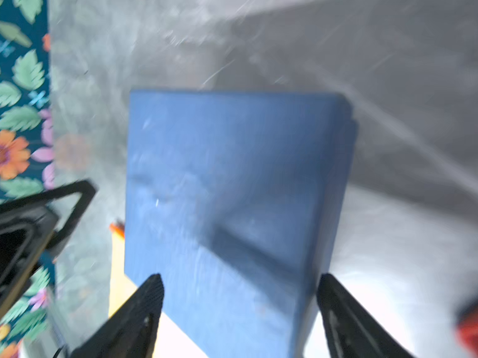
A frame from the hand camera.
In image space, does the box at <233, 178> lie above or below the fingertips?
above
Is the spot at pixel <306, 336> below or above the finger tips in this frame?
below
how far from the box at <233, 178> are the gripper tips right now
0.045 m
